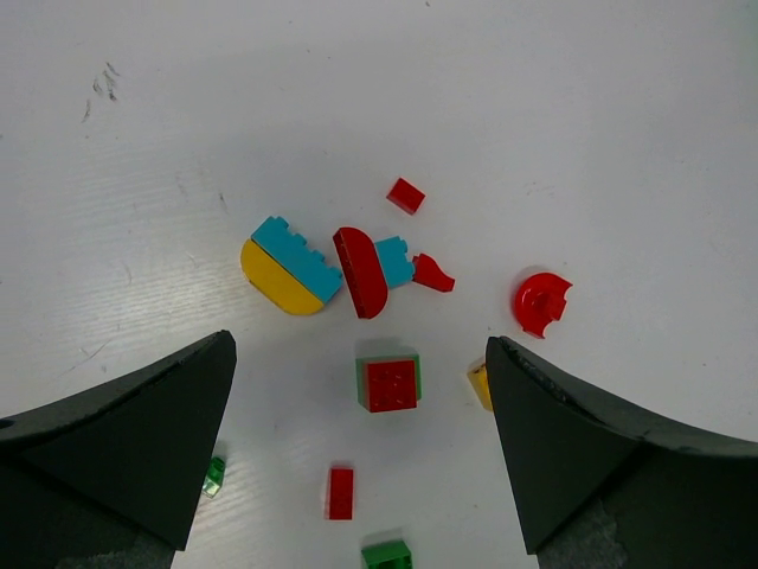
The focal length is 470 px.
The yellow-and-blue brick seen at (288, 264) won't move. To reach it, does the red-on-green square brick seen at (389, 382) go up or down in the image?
Up
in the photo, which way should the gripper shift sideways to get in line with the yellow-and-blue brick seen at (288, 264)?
Left
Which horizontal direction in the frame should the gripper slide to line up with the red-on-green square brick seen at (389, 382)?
Right
